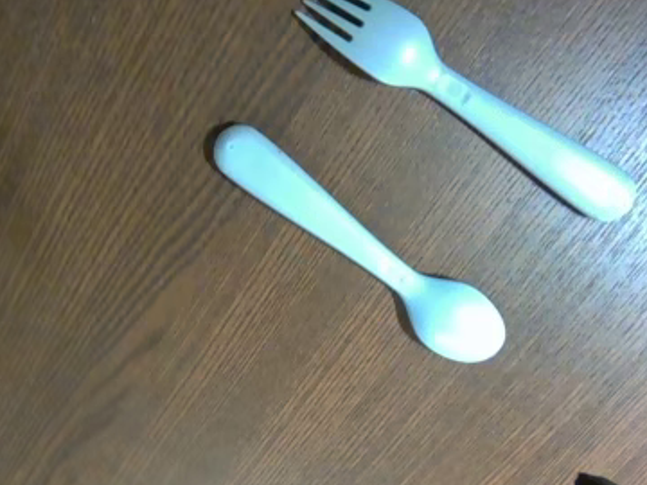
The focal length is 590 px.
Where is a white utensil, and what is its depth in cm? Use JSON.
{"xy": [455, 318], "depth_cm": 26.0}
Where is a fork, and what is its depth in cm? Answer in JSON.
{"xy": [380, 36], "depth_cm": 22.0}
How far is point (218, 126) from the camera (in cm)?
24.1
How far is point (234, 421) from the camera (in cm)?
28.8
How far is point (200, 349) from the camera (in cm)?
27.5
